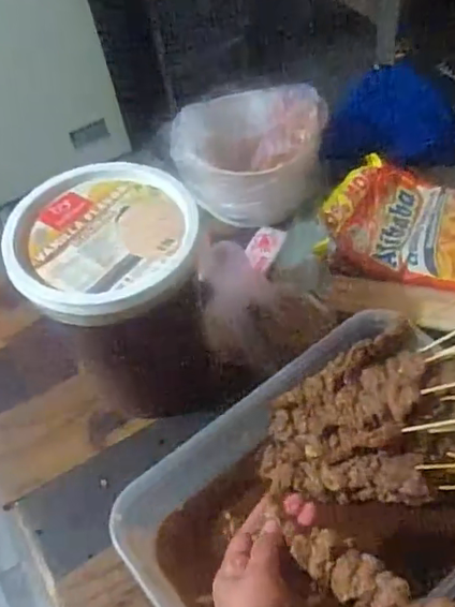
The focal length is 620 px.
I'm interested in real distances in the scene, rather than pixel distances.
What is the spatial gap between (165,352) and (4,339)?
196 mm

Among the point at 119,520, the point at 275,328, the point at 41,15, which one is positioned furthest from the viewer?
the point at 41,15

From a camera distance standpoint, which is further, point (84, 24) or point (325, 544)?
point (84, 24)

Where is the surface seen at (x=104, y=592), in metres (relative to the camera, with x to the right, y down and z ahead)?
(-0.117, 0.276, 0.588)

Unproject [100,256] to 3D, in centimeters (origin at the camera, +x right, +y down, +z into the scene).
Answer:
(-11.0, -4.0, 55.0)

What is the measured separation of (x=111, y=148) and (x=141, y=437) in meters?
1.536

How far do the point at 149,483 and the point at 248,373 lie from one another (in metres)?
0.193

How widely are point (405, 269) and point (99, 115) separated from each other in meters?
1.473

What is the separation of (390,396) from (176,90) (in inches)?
63.91

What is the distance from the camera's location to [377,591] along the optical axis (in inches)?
16.35

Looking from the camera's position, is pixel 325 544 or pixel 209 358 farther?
pixel 209 358

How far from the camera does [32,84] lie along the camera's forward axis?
6.111ft

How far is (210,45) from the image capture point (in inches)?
75.42

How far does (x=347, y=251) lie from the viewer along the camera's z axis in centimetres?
78.5

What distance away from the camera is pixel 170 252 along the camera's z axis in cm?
54.6

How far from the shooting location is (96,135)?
2021 mm

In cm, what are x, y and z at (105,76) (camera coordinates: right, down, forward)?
(-36.4, -68.0, 192.3)

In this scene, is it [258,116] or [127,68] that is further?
[127,68]

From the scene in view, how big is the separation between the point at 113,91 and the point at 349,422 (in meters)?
1.637

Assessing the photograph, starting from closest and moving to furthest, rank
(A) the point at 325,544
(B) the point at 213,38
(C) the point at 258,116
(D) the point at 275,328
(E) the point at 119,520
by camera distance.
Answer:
(A) the point at 325,544 < (E) the point at 119,520 < (D) the point at 275,328 < (C) the point at 258,116 < (B) the point at 213,38

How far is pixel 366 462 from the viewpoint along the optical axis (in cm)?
58.1

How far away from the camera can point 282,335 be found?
0.715m

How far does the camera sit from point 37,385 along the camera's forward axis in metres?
0.756
